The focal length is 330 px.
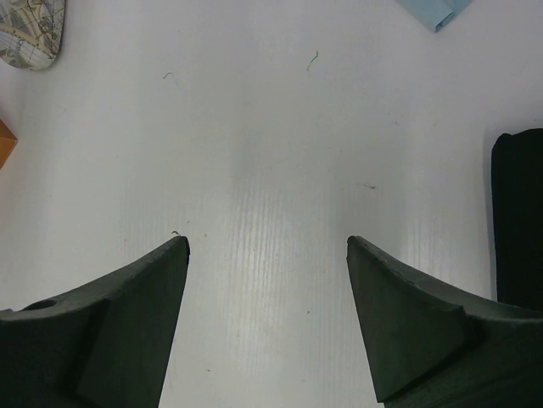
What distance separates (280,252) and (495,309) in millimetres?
202

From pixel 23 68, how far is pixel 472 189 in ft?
1.392

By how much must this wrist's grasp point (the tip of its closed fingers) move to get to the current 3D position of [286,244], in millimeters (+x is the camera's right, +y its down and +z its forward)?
(14, 15, 116)

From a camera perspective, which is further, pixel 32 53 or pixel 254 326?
pixel 32 53

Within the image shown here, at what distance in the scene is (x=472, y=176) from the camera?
22.8 cm

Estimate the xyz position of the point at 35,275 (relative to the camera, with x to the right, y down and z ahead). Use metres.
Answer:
(-0.249, 0.074, 0.345)

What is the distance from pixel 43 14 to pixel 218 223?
266 millimetres

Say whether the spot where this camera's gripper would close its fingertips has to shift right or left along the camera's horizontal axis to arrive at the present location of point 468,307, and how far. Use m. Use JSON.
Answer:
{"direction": "right", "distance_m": 0.045}

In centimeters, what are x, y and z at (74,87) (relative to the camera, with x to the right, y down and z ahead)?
(-20.1, -11.9, 33.4)

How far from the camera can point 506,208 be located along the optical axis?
0.211m

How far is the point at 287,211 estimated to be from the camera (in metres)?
0.266

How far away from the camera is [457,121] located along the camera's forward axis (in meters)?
0.231

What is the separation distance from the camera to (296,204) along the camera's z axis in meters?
0.264

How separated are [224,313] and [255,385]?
0.064 metres

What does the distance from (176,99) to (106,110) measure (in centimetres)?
7.9

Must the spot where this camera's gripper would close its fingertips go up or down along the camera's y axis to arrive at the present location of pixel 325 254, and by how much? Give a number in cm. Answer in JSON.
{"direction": "down", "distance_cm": 2.1}

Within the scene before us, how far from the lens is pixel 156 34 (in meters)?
0.307

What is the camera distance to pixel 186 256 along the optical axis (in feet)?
0.479

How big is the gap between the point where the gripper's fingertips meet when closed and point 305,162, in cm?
12.7

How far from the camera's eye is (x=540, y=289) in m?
0.202

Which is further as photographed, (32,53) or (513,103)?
(32,53)

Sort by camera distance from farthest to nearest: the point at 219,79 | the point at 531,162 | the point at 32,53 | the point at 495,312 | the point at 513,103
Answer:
the point at 32,53, the point at 219,79, the point at 513,103, the point at 531,162, the point at 495,312

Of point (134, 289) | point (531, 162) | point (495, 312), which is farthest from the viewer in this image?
point (531, 162)

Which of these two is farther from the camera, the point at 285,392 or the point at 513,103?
the point at 285,392

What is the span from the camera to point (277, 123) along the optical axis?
270 mm

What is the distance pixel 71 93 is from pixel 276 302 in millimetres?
291

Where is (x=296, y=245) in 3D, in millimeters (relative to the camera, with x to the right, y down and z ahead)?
(20, 32, 264)
